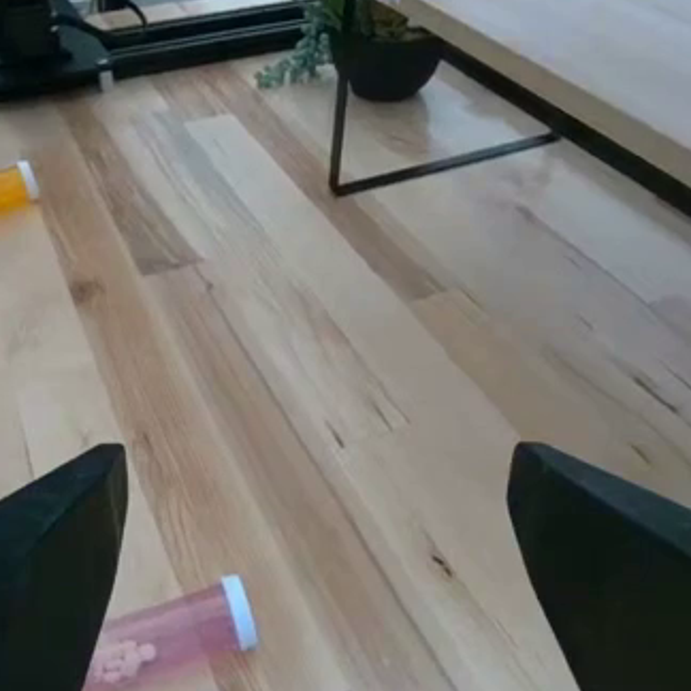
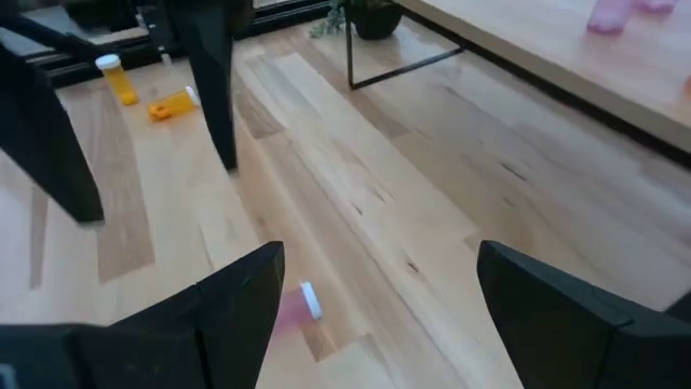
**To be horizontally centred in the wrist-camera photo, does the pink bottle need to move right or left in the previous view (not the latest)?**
right

